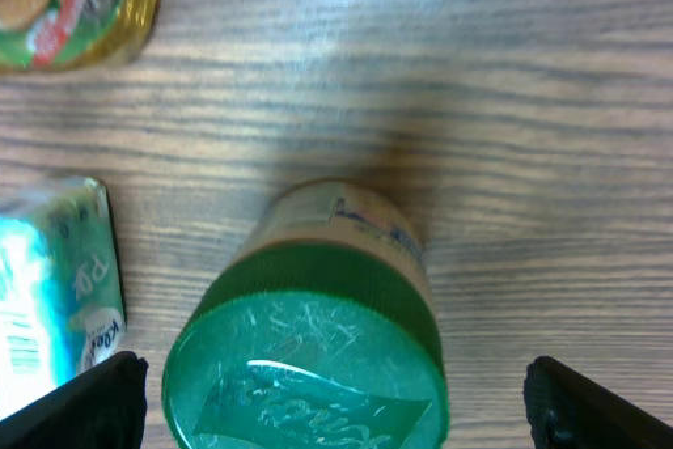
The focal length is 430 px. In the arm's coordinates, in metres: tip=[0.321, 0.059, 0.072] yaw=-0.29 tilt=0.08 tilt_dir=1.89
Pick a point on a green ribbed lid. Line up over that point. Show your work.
Green ribbed lid: pixel (303, 378)
Going straight down, the gripper lands at: (343, 376)
Error right in the picture: about -0.007 m
Error up in the picture: about 0.007 m
Picture right, in the arm's axes = (cos(yaw), sin(yaw)) = (cos(-0.29), sin(-0.29)) = (0.958, -0.286)
Picture up, in the arm's axes = (-sin(yaw), cos(yaw)) = (0.286, 0.958)
Move = error right * picture right + error up * picture up = -0.007 * (0.958, -0.286) + 0.007 * (0.286, 0.958) = (-0.005, 0.009) m
New position = tip + move = (0.321, 0.059) + (-0.005, 0.009) = (0.316, 0.068) m
Length of the move = sqrt((-0.005)^2 + 0.009^2) = 0.010 m
Lined up before moving (within 0.02 m)? 0.010 < 0.02, so yes
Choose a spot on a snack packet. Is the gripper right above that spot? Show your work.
Snack packet: pixel (3, 28)
Going straight down, the gripper lands at: (343, 376)
Error right in the picture: about -0.078 m
Error up in the picture: about 0.073 m
Picture right, in the arm's axes = (cos(yaw), sin(yaw)) = (cos(-0.29), sin(-0.29)) = (0.958, -0.286)
Picture up, in the arm's axes = (-sin(yaw), cos(yaw)) = (0.286, 0.958)
Move = error right * picture right + error up * picture up = -0.078 * (0.958, -0.286) + 0.073 * (0.286, 0.958) = (-0.054, 0.092) m
New position = tip + move = (0.321, 0.059) + (-0.054, 0.092) = (0.267, 0.151) m
Length of the move = sqrt((-0.054)^2 + 0.092^2) = 0.107 m
Lined up (within 0.02 m)? 0.107 >= 0.02, so no
